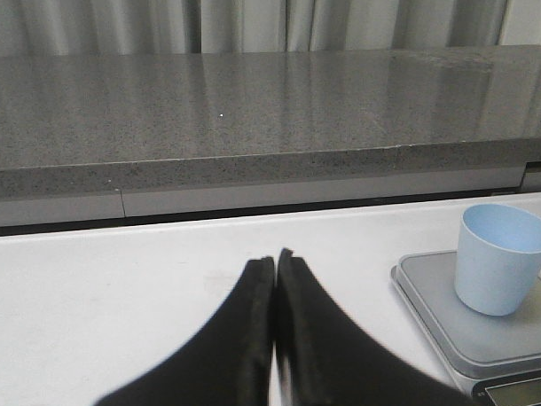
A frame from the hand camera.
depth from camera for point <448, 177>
Approximately 64.4 cm

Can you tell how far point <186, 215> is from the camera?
Approximately 60.4 cm

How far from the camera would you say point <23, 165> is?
Approximately 53.4 cm

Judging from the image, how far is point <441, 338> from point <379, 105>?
Approximately 45.2 cm

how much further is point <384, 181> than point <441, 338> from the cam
Approximately 23.8 cm

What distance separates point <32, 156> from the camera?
Approximately 55.7 cm

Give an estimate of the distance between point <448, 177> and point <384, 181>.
Approximately 10.0 cm

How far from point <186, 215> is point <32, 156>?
Approximately 20.6 cm

